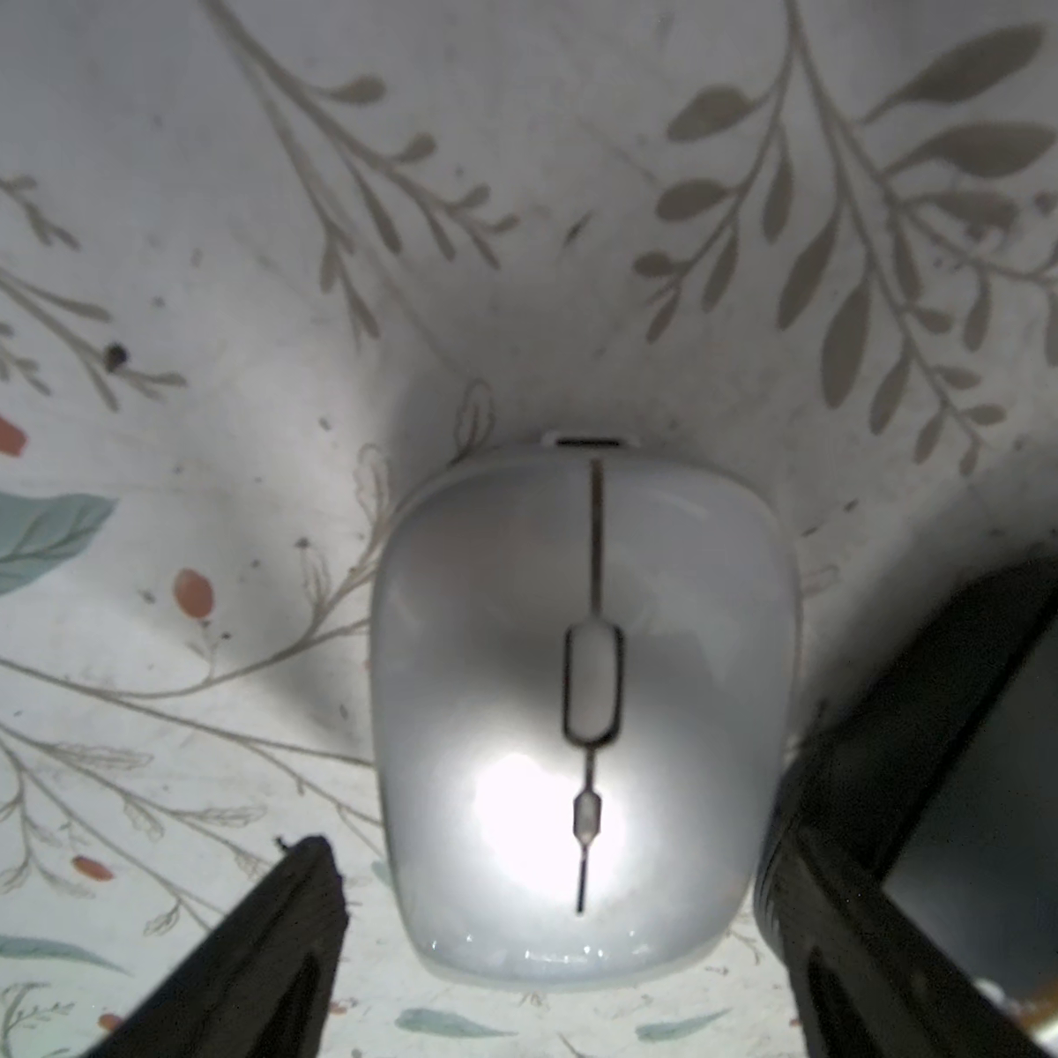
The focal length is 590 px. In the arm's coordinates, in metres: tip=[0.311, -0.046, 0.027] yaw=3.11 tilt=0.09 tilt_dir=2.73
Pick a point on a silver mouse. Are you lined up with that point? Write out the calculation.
Silver mouse: at (578, 696)
Where the gripper would land: (552, 863)
Error right in the image ≈ 0.003 m
Error up in the image ≈ 0.040 m
Image right, in the arm's axes = (cos(yaw), sin(yaw)) = (cos(3.11), sin(3.11)) = (-1.000, 0.032)
Image up, in the arm's axes = (-sin(yaw), cos(yaw)) = (-0.032, -1.000)
Move = error right * image right + error up * image up = 0.003 * (-1.000, 0.032) + 0.040 * (-0.032, -1.000) = (-0.004, -0.040) m
Goal = tip + move = (0.311, -0.046) + (-0.004, -0.040) = (0.307, -0.086) m
Distance to move = sqrt((-0.004)^2 + (-0.040)^2) = 0.040 m
Lined up (within 0.02 m)? 0.040 >= 0.02, so no
